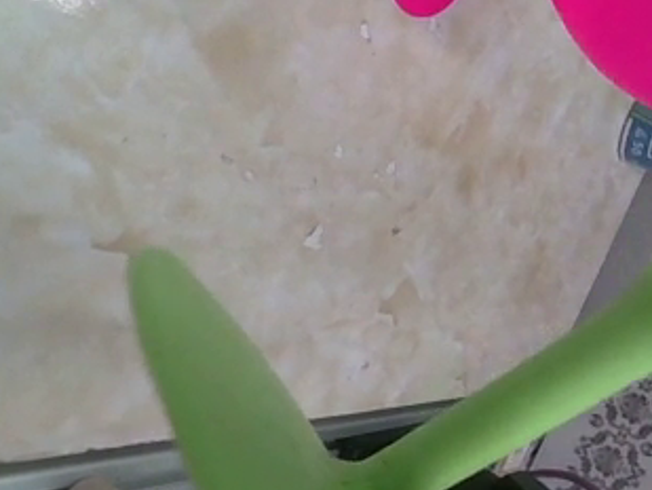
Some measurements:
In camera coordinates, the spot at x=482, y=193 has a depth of 51 centimetres.
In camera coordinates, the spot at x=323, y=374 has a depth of 45 centimetres.
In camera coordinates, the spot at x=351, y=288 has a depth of 43 centimetres.
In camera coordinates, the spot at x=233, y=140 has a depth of 32 centimetres.
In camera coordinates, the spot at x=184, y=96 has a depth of 29 centimetres.
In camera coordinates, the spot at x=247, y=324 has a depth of 38 centimetres.
